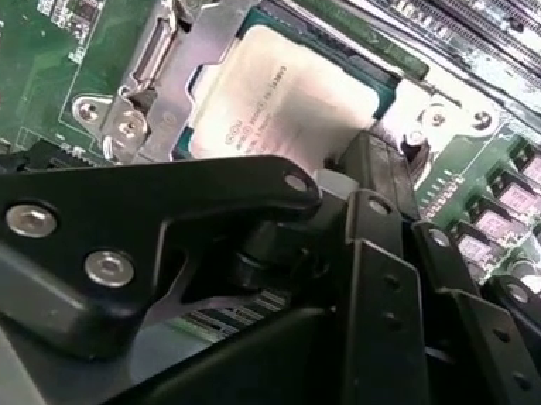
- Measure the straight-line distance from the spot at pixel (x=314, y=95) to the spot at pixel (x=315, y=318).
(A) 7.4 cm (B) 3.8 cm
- (A) 7.4 cm
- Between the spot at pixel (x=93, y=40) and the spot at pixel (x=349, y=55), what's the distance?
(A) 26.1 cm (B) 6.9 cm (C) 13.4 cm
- (B) 6.9 cm
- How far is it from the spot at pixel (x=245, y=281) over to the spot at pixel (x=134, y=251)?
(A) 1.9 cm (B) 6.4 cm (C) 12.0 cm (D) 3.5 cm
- (D) 3.5 cm
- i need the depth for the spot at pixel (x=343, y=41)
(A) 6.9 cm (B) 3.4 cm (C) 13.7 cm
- (C) 13.7 cm
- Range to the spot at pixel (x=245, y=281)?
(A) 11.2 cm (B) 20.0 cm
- (A) 11.2 cm
